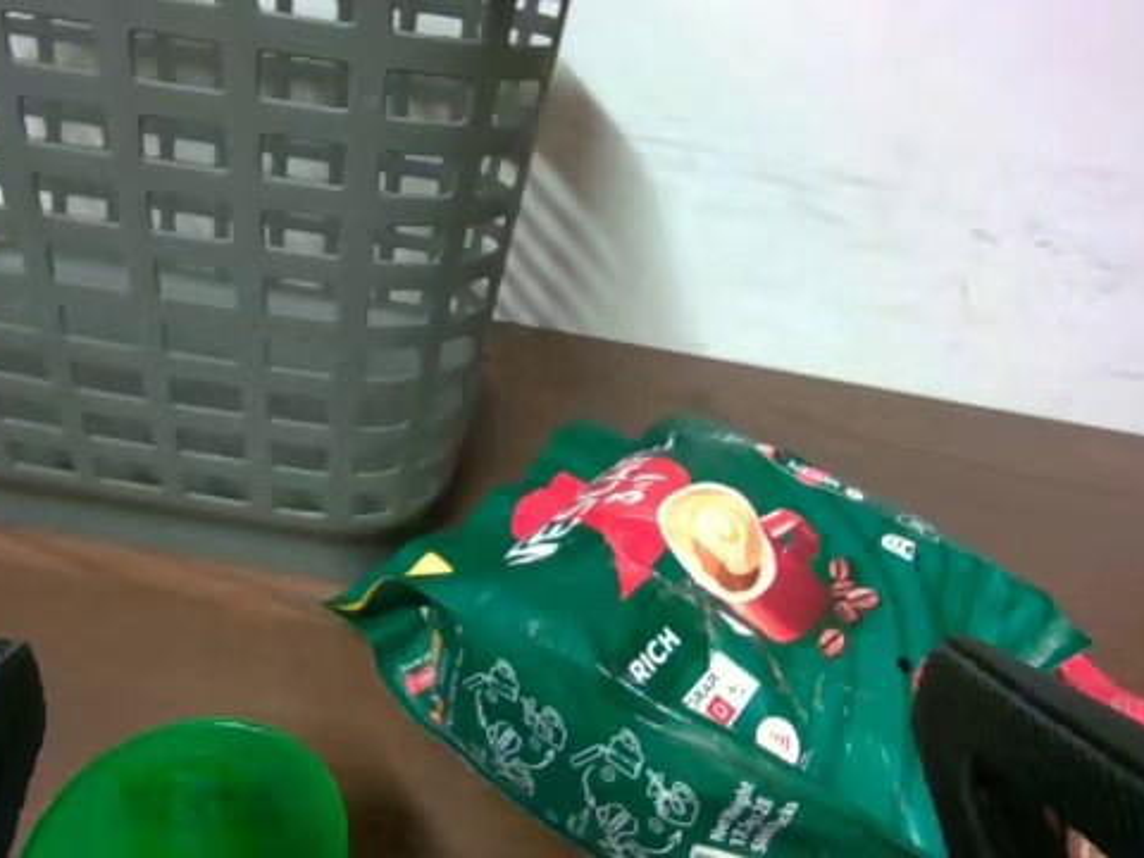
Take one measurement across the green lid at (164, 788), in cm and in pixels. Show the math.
Actual span ≈ 5.8 cm
Endpoints: (65, 788), (334, 788)
Apparent span = 334 − 65 = 269 px
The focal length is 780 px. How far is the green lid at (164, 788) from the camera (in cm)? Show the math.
Distance from the camera = focal length × actual span / apparent span = 780 × 5.8 / 269 = 16.8 cm
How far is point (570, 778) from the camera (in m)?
0.243
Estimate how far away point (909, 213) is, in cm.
55.1
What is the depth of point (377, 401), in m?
0.284
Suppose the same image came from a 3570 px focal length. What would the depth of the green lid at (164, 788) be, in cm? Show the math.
Distance from the camera = focal length × actual span / apparent span = 3570 × 5.8 / 269 = 77.0 cm
